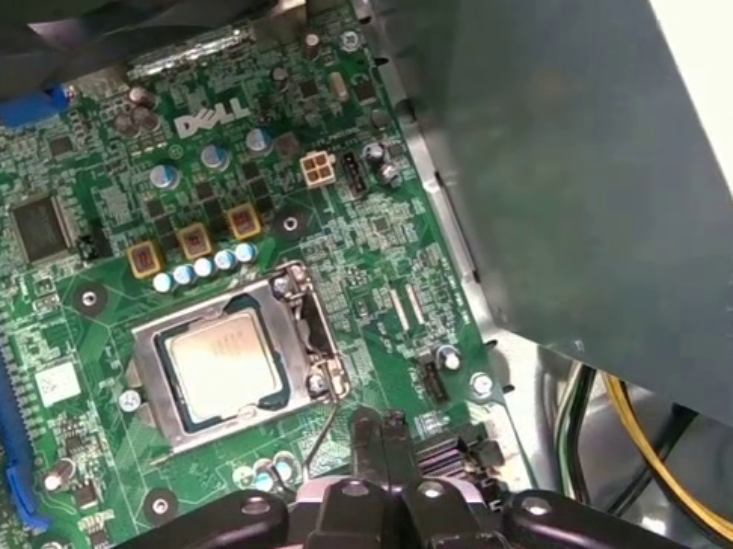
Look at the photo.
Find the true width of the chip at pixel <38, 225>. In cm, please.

About 1.5 cm

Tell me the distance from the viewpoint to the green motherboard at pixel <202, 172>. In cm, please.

About 21.5 cm

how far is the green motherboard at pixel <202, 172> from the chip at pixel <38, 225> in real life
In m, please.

About 0.060 m

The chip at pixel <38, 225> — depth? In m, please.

About 0.208 m

